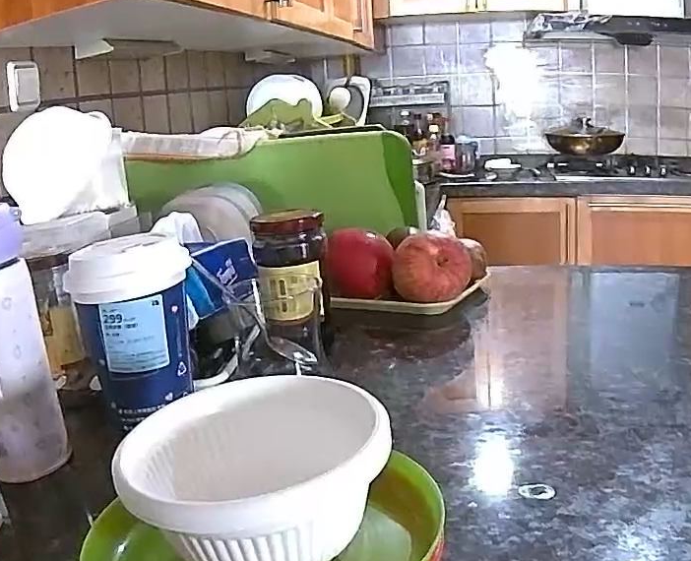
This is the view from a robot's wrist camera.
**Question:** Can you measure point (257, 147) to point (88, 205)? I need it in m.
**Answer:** ~0.27 metres

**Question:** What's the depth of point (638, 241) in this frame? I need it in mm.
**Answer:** ~2751 millimetres

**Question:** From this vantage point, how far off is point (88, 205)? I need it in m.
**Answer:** ~0.71 metres

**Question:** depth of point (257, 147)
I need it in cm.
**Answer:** ~92 centimetres

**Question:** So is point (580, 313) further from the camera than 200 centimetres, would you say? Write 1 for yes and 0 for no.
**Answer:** 0

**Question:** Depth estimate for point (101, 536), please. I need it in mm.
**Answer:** ~365 millimetres

